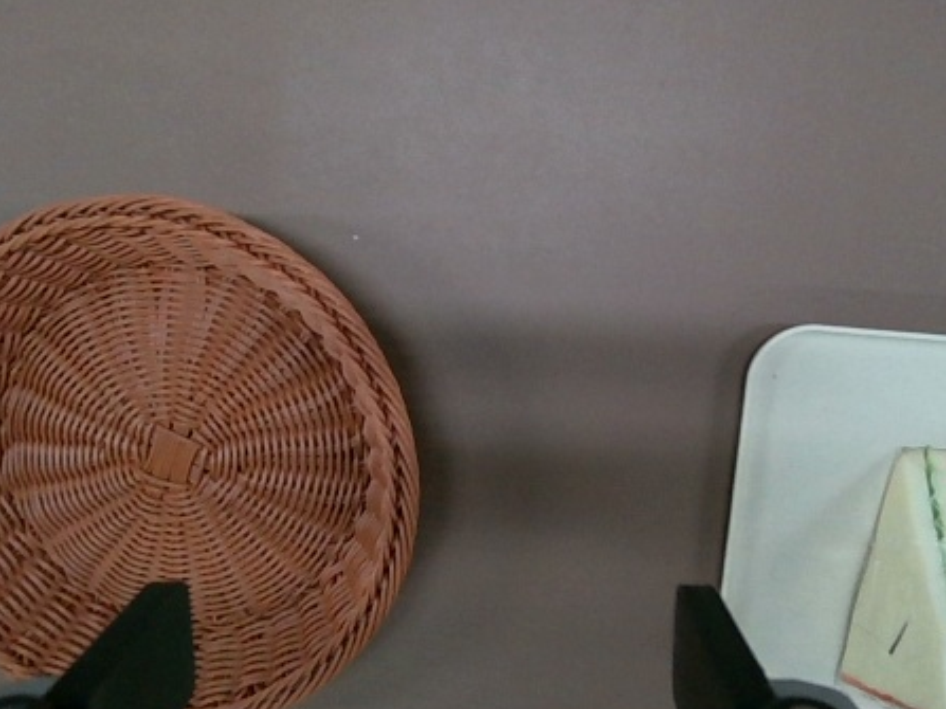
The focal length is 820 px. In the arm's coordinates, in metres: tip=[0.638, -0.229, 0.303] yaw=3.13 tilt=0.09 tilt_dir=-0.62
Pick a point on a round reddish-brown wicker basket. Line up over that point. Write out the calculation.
Round reddish-brown wicker basket: pixel (140, 396)
Going straight down, the gripper lands at: (516, 364)
Gap right in the picture ≈ -0.213 m
Gap up in the picture ≈ -0.016 m
Picture right, in the arm's axes = (cos(yaw), sin(yaw)) = (cos(3.13), sin(3.13)) = (-1.000, 0.012)
Picture up, in the arm's axes = (-sin(yaw), cos(yaw)) = (-0.012, -1.000)
Move = gap right * picture right + gap up * picture up = -0.213 * (-1.000, 0.012) + (-0.016) * (-0.012, -1.000) = (0.213, 0.013) m
Goal = tip + move = (0.638, -0.229) + (0.213, 0.013) = (0.851, -0.216) m
Length of the move = sqrt(0.213^2 + 0.013^2) = 0.213 m
Lined up before the move (within 0.02 m)? 0.213 >= 0.02, so no
